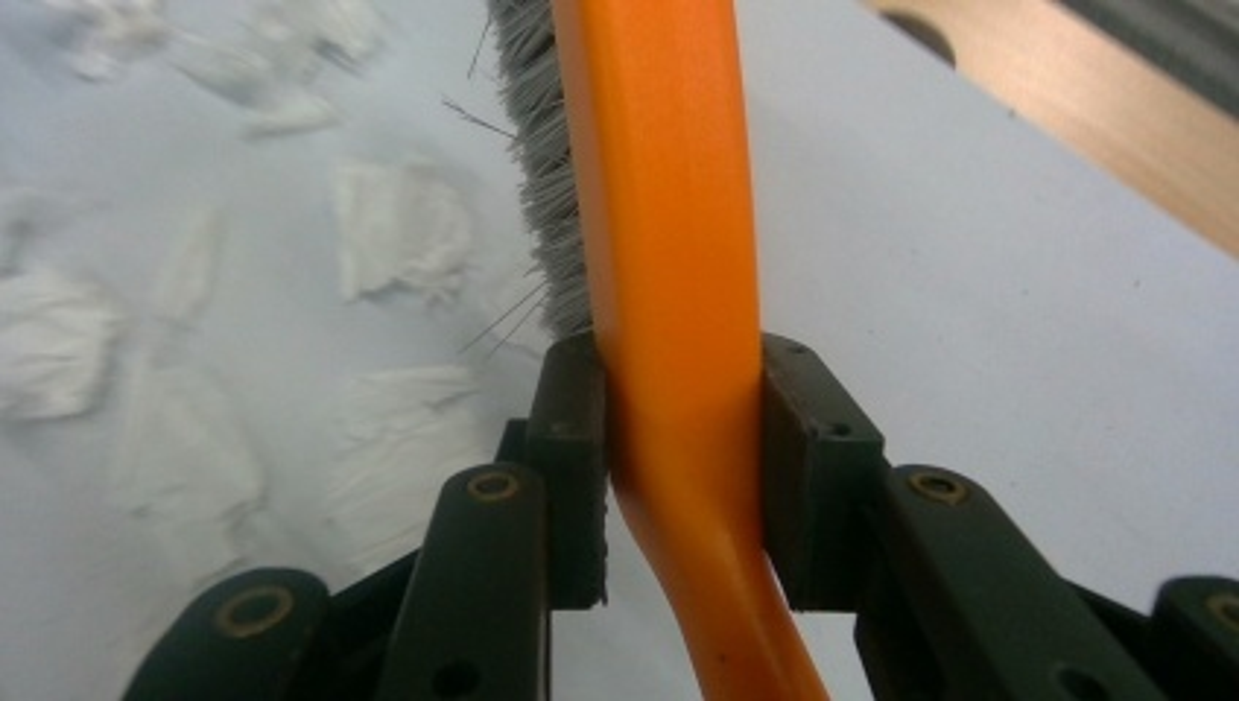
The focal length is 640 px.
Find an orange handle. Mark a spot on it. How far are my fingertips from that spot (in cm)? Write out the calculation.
Where the fingertips would meet: at (668, 386), depth ≈ 11.2 cm
Orange handle: at (673, 293), depth ≈ 8.5 cm
Ahead = object depth - fingertip depth = 8.5 - 11.2 = -2.7 cm
Right of the fingertips ≈ -0.1 cm
Down from the fingertips ≈ -1.4 cm
Straight-line distance = √(ahead² + right² + down²) = √((-2.7)² + (-0.1)² + (-1.4)²) = 3.0 cm
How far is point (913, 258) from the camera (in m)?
0.24
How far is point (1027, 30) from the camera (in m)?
0.32
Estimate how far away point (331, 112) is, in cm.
22.6
